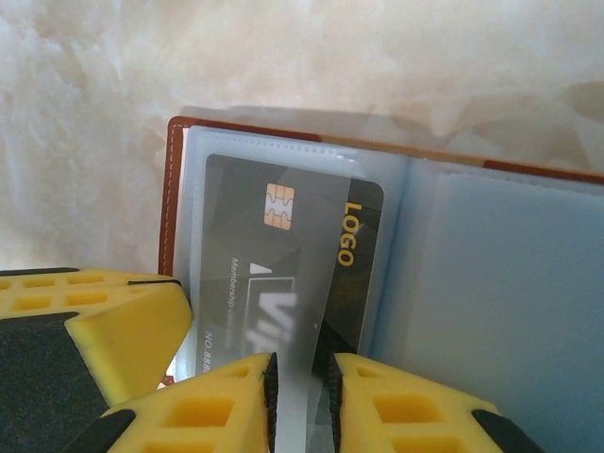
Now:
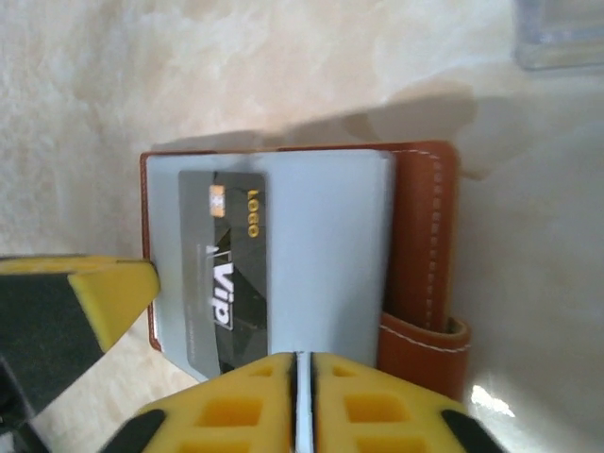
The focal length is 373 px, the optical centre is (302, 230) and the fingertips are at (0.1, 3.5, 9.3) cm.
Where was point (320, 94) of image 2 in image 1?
[522, 45]
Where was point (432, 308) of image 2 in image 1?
out of view
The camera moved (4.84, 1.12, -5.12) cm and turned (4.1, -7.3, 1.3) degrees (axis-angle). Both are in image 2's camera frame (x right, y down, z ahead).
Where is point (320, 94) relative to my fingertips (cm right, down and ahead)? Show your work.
Match in image 1: (522, 45)
Lens distortion: small
With the camera's turn undone = (522, 45) rotated by (-4.1, 7.3, -1.3) degrees = (578, 57)
Shift in x = 578 - 320 = 258 px
Pixels from centre = 578 - 302 = 276 px
Depth = (focal length * move right - pixels from centre * move ahead) / shift = (373 * 4.84 - 276 * (-5.12)) / 258 = (1805.32 - (-1413.12)) / 258 = 3218.44 / 258 = 12.5 cm
Right of the camera = (x - centre x) * depth / focal length = (320 - 302) * 12.5 / 373 = 0.6 cm
Down from the camera = (y - centre y) * depth / focal length = (94 - 230) * 12.5 / 373 = -4.6 cm
From the fingertips = (right, down, depth) - fingertips = (0.6, -4.6, 12.5) - (0.1, 3.5, 9.3) = (0.5, -8.1, 3.2) cm
Is that point where the fingertips would close? no
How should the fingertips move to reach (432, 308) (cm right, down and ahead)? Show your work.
Match in image 1: out of view, so can't triangulate
Estimated depth: about 9.0 cm
Right of the camera = (x - centre x) * depth / focal length = (432 - 302) * 9.0 / 373 = 3.1 cm
Down from the camera = (y - centre y) * depth / focal length = (308 - 230) * 9.0 / 373 = 1.9 cm
From the fingertips = (right, down, depth) - fingertips = (3.1, 1.9, 9.0) - (0.1, 3.5, 9.3) = (3.0, -1.6, -0.3) cm
Is that point where the fingertips would close? maybe
